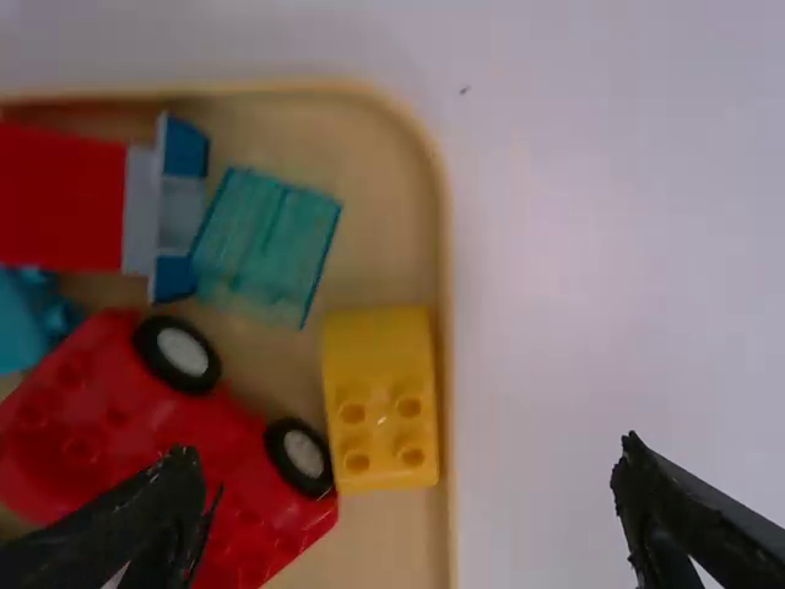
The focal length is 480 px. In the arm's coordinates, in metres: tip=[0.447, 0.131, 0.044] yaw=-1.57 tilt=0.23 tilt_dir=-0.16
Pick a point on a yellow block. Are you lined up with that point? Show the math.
Yellow block: at (382, 398)
Going straight down, the gripper lands at: (399, 381)
Error right in the picture ≈ -0.005 m
Error up in the picture ≈ -0.005 m
Picture right, in the arm's axes = (cos(yaw), sin(yaw)) = (cos(-1.57), sin(-1.57)) = (0.001, -1.000)
Picture up, in the arm's axes = (-sin(yaw), cos(yaw)) = (1.000, 0.001)
Move = error right × picture right + error up × picture up = -0.005 × (0.001, -1.000) + (-0.005) × (1.000, 0.001) = (-0.005, 0.005) m
Goal = tip + move = (0.447, 0.131) + (-0.005, 0.005) = (0.442, 0.136) m
Distance to move = √((-0.005)² + 0.005²) = 0.007 m
Lined up (within 0.02 m)? 0.007 < 0.02, so yes
